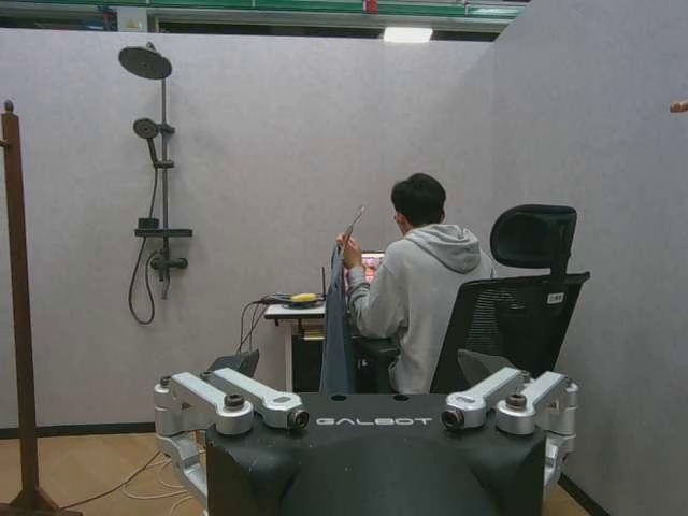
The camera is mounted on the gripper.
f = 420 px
1. Estimate depth: the point at column 273, row 255. A rough figure will do.
About 2.3 m.
2. So how far away from us is the point at column 328, row 18 in this picture? A rough figure will do.
3.7 m, roughly.
3. Tell me the distance between the camera and the point at column 352, row 117. A rough figure will do.
Roughly 2.3 m from the viewpoint.
